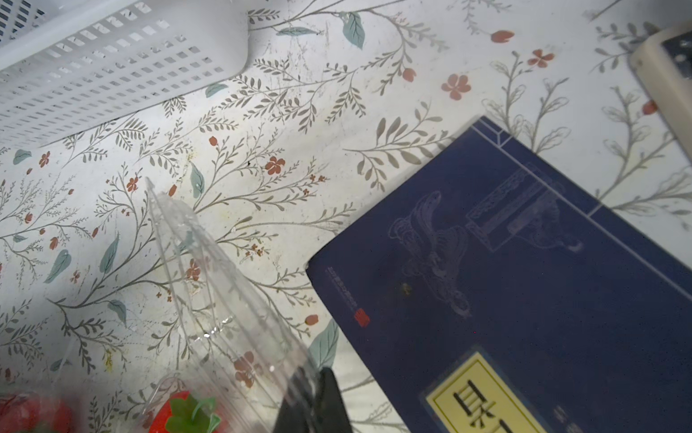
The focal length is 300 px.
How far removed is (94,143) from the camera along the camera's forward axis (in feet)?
0.900

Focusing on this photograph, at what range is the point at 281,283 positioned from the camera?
0.190 meters

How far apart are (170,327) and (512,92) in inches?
10.29

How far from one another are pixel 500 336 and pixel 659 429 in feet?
0.181

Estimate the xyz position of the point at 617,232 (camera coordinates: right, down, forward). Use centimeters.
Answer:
(12.0, 0.6, 14.8)

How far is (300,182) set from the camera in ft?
0.676

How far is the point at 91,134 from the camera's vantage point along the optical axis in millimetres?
278

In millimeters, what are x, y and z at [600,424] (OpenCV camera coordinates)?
(97, 74, 127)

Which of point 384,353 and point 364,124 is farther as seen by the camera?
point 364,124

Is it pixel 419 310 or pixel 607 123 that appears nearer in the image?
pixel 419 310

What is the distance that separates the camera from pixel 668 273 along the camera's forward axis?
0.140m

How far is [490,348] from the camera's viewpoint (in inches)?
5.49

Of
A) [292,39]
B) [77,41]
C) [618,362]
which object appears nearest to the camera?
[618,362]

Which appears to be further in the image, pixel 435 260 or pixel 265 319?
pixel 265 319

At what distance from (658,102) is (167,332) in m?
0.309

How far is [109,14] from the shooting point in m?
0.140

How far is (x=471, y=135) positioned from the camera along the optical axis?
0.175m

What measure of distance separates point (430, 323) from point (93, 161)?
0.322m

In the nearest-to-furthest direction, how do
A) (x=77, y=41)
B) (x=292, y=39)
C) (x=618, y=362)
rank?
(x=618, y=362), (x=77, y=41), (x=292, y=39)

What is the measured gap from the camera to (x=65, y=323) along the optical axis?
224mm

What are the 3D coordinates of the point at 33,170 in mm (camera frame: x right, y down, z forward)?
(-335, -46, 288)

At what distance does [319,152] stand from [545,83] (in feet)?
0.452

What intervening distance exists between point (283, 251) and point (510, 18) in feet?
0.653
